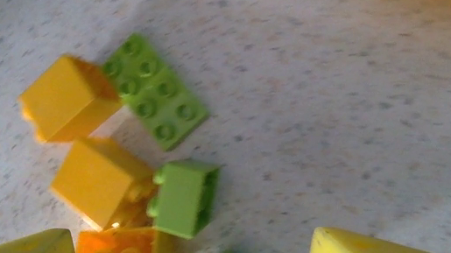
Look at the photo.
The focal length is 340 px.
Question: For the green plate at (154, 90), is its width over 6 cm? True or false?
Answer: False.

